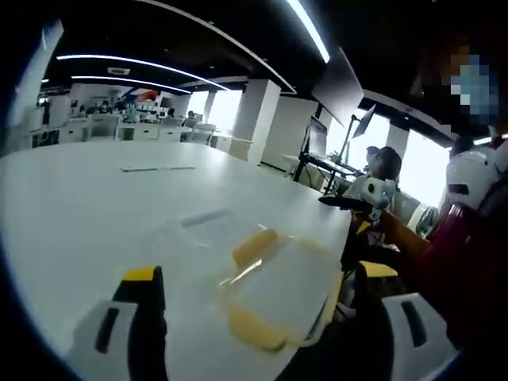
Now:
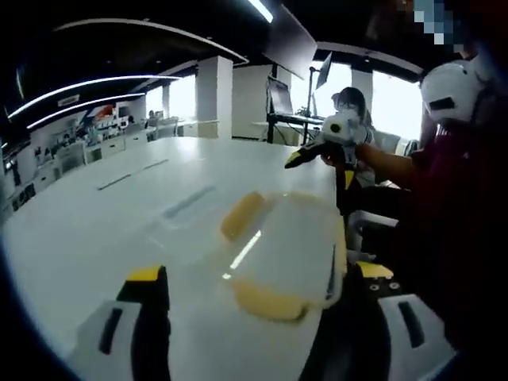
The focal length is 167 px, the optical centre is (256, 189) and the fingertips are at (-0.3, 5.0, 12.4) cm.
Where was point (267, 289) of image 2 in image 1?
[257, 319]
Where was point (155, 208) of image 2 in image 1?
[172, 214]
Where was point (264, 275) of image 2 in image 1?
[259, 306]
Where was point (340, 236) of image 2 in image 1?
[335, 289]
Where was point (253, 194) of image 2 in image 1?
[270, 232]
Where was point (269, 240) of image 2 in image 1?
[272, 277]
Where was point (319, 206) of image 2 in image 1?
[324, 258]
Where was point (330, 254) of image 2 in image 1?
[321, 302]
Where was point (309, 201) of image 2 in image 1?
[317, 250]
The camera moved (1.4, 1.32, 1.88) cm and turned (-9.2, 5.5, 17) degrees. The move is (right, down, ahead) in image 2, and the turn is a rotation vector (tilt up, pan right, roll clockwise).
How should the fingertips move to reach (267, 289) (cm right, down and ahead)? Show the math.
In image 1: (257, 319)
Lens distortion: too large to triangulate
Estimated depth ≈ 14.9 cm
Right of the camera ≈ 1.1 cm
Down from the camera ≈ 10.3 cm
From the fingertips = (right, down, depth) - fingertips = (1.1, 10.3, 14.9) - (-0.3, 5.0, 12.4) = (1.4, 5.3, 2.5) cm
Would the fingertips close on that exact spot? no
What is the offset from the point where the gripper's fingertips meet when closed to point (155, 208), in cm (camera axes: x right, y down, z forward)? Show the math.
In image 1: (172, 214)
Lens distortion: too large to triangulate
Estimated depth ≈ 27.6 cm
Right of the camera ≈ -19.2 cm
Down from the camera ≈ 3.6 cm
From the fingertips = (right, down, depth) - fingertips = (-19.2, 3.6, 27.6) - (-0.3, 5.0, 12.4) = (-18.9, -1.4, 15.2) cm
Would the fingertips close on that exact spot? no
